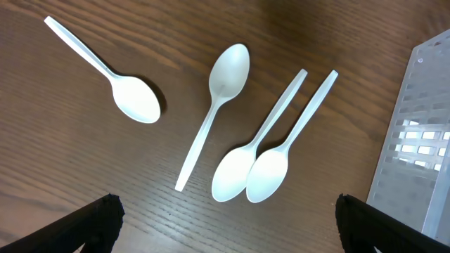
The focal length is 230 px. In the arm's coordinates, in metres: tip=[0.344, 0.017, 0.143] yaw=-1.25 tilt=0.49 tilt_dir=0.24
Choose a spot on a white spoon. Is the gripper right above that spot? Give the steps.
White spoon: pixel (269, 169)
Where the gripper would land: (219, 164)
Gap right in the picture ≈ 0.052 m
Gap up in the picture ≈ -0.005 m
Picture right, in the arm's axes = (cos(yaw), sin(yaw)) = (cos(-1.25), sin(-1.25)) = (0.315, -0.949)
Picture up, in the arm's axes = (-sin(yaw), cos(yaw)) = (0.949, 0.315)
Move = gap right × picture right + gap up × picture up = 0.052 × (0.315, -0.949) + (-0.005) × (0.949, 0.315) = (0.012, -0.051) m
Goal = tip + move = (0.344, 0.017) + (0.012, -0.051) = (0.356, -0.034) m
Distance to move = √(0.012² + (-0.051)²) = 0.052 m
Lined up (within 0.02 m)? 0.052 ≥ 0.02, so no
